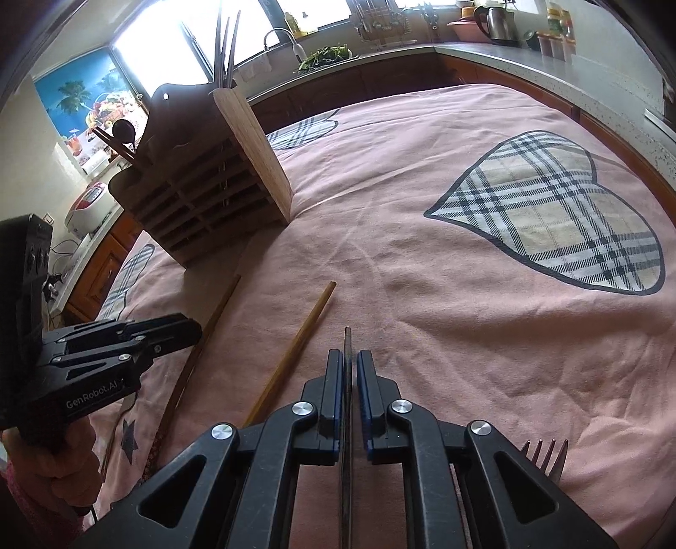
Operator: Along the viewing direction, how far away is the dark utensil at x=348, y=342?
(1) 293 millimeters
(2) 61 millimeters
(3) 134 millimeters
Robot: 3
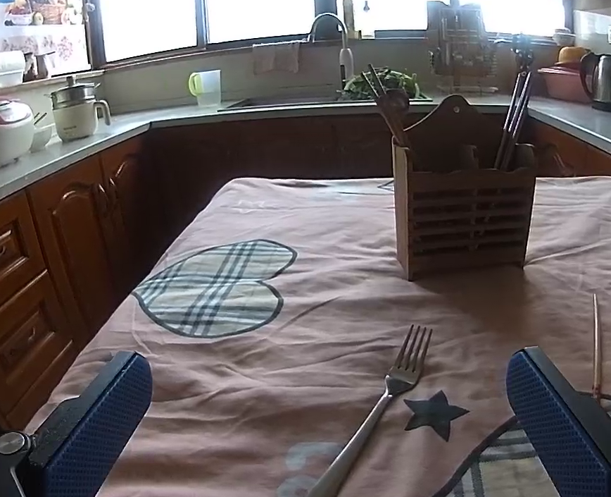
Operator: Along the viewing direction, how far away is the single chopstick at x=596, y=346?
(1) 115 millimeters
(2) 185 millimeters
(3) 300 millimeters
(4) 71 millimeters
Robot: 3
